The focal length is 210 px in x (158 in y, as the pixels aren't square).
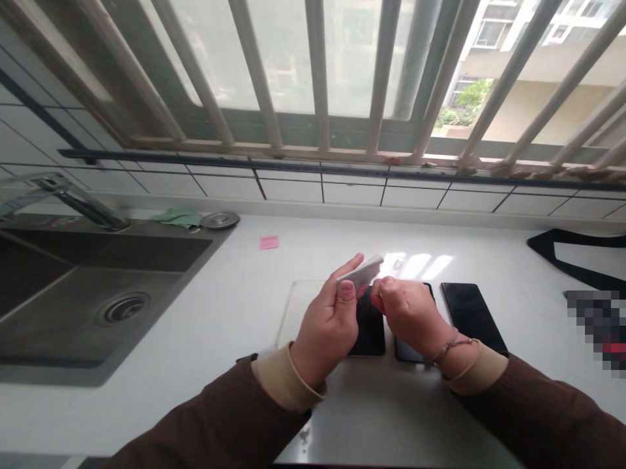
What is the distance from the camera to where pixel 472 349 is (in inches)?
7.81

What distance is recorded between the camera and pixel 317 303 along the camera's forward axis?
25.1 centimetres

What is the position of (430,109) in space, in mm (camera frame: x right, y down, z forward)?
(209, -299, 340)

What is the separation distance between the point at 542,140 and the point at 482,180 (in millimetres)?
511

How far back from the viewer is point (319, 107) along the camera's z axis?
1.265 ft

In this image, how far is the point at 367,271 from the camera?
27.3 centimetres

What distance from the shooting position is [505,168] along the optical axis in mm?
365

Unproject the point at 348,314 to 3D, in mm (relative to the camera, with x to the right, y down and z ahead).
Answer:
(42, 121, 232)

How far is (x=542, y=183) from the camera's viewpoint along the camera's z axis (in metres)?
0.376

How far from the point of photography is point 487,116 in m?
0.320

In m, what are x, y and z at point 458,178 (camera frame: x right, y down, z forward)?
(0.327, -0.169, 0.414)

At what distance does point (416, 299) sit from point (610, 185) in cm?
60.8

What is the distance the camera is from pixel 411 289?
9.35 inches

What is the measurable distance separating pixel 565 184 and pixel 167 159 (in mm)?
896

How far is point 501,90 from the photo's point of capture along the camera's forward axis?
0.956 feet
